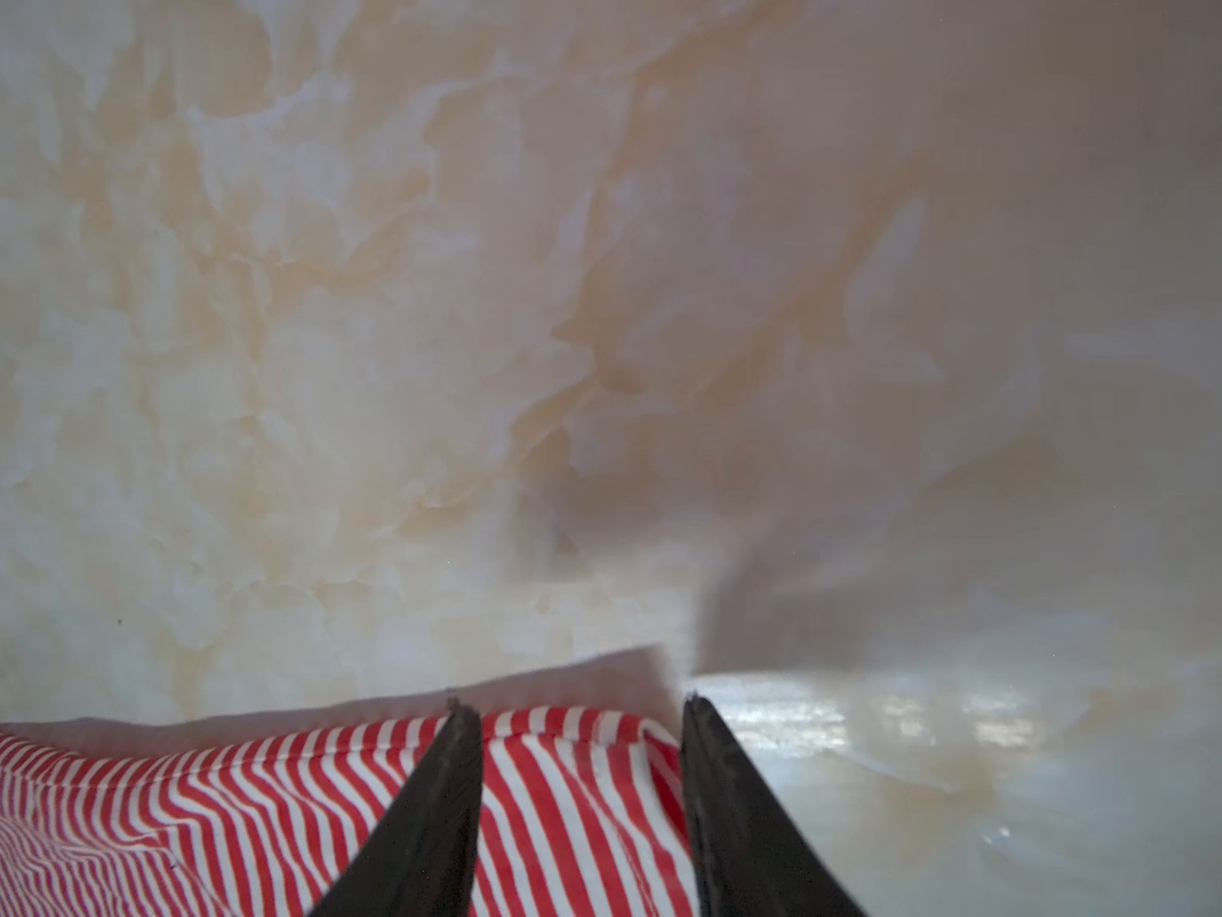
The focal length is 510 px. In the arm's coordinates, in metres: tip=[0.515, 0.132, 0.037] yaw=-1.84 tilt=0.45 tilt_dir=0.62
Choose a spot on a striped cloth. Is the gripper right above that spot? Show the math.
Striped cloth: at (22, 826)
Where the gripper would land: (608, 666)
Gap right in the picture ~ -0.246 m
Gap up in the picture ~ -0.118 m
Picture right, in the arm's axes = (cos(yaw), sin(yaw)) = (cos(-1.84), sin(-1.84)) = (-0.266, -0.964)
Picture up, in the arm's axes = (-sin(yaw), cos(yaw)) = (0.964, -0.266)
Move = gap right * picture right + gap up * picture up = -0.246 * (-0.266, -0.964) + (-0.118) * (0.964, -0.266) = (-0.048, 0.269) m
Goal = tip + move = (0.515, 0.132) + (-0.048, 0.269) = (0.467, 0.401) m
Distance to move = sqrt((-0.048)**2 + 0.269**2) = 0.273 m
Lined up (within 0.02 m)? 0.273 >= 0.02, so no
